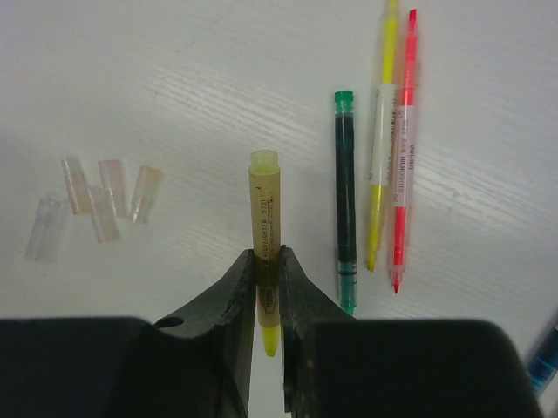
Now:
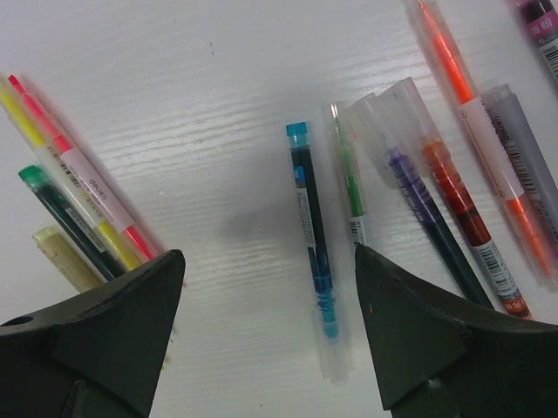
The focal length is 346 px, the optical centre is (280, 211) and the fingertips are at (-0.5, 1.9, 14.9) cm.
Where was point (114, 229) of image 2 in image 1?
[392, 200]
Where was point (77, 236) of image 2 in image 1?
[346, 178]
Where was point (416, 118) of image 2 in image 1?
out of view
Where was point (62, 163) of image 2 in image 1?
[394, 111]
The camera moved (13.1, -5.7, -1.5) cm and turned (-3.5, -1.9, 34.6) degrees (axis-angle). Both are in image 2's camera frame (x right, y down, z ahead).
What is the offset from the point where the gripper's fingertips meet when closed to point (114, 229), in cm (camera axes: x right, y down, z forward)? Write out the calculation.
Match in image 1: (392, 200)
Lens distortion: small
Corrected for the turn = (392, 200) rotated by (3.5, 1.9, -34.6) degrees = (372, 113)
Shift in x = 372 − 114 = 258 px
Pixels from centre = 372 − 280 = 92 px
Depth = (focal length × move right − pixels from centre × move ahead) / shift = (346 × 13.1 − 92 × (-1.5)) / 258 = (4532.6 − (-138)) / 258 = 4670.6 / 258 = 18.1 cm
Right of the camera = (x − centre x) × depth / focal length = (114 − 280) × 18.1 / 346 = -8.7 cm
Down from the camera = (y − centre y) × depth / focal length = (229 − 211) × 18.1 / 346 = 0.9 cm
From the fingertips = (right, down, depth) − fingertips = (-8.7, 0.9, 18.1) − (-0.5, 1.9, 14.9) = (-8.2, -1.0, 3.2) cm
Between the fingers? no
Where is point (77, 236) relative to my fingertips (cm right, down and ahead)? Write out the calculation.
Match in image 1: (346, 178)
Lens distortion: small
Corrected for the turn = (346, 178) rotated by (3.5, 1.9, -34.6) degrees = (321, 122)
Shift in x = 321 − 77 = 244 px
Pixels from centre = 321 − 280 = 41 px
Depth = (focal length × move right − pixels from centre × move ahead) / shift = (346 × 13.1 − 41 × (-1.5)) / 244 = (4532.6 − (-61.5)) / 244 = 4594.1 / 244 = 18.8 cm
Right of the camera ≈ -11.2 cm
Down from the camera ≈ 1.4 cm
From the fingertips = (right, down, depth) − fingertips = (-11.2, 1.4, 18.8) − (-0.5, 1.9, 14.9) = (-10.7, -0.5, 3.9) cm
Between the fingers? no
